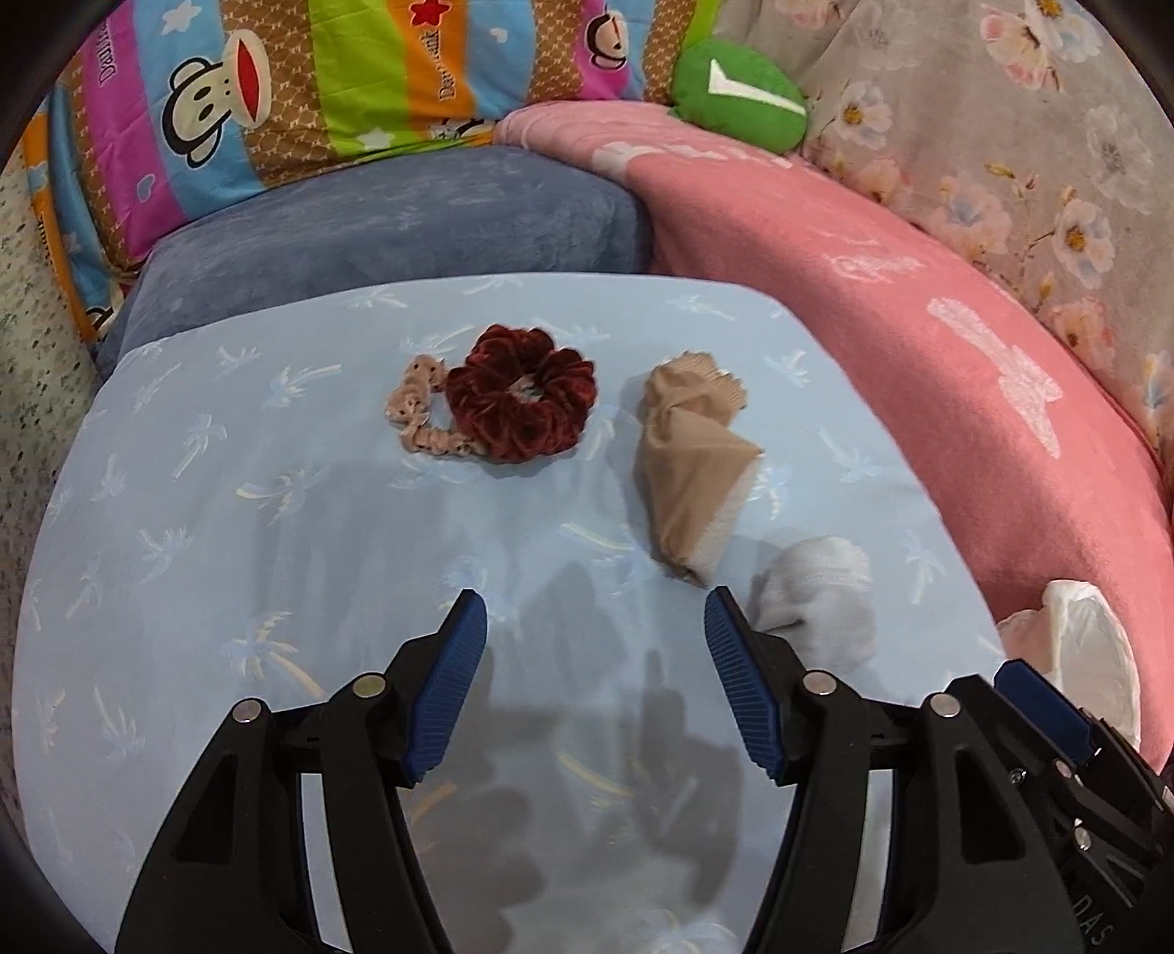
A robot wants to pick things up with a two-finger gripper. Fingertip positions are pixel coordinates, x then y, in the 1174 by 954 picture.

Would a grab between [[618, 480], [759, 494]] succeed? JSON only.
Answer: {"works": true}

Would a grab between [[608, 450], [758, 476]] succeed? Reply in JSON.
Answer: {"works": true}

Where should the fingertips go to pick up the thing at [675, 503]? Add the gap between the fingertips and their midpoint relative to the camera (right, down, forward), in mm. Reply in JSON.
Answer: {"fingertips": [[612, 434], [759, 481]], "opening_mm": 76, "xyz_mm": [44, -11, 213]}

